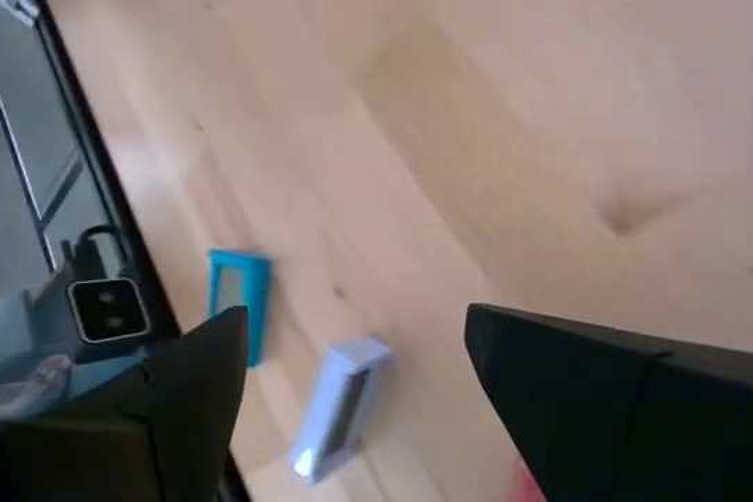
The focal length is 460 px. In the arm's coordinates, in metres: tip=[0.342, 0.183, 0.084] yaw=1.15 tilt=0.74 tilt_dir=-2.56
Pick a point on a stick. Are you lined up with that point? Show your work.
Stick: pixel (339, 406)
Going straight down, the gripper lands at: (490, 297)
Gap right in the picture: about -0.052 m
Gap up in the picture: about -0.046 m
Picture right, in the arm's axes = (cos(yaw), sin(yaw)) = (cos(1.15), sin(1.15)) = (0.408, 0.913)
Picture up, in the arm's axes = (-sin(yaw), cos(yaw)) = (-0.913, 0.408)
Move = gap right * picture right + gap up * picture up = -0.052 * (0.408, 0.913) + (-0.046) * (-0.913, 0.408) = (0.021, -0.066) m
Target = tip + move = (0.342, 0.183) + (0.021, -0.066) = (0.363, 0.117) m
Distance to move = sqrt(0.021^2 + (-0.066)^2) = 0.069 m
Lined up (within 0.02 m)? 0.069 >= 0.02, so no
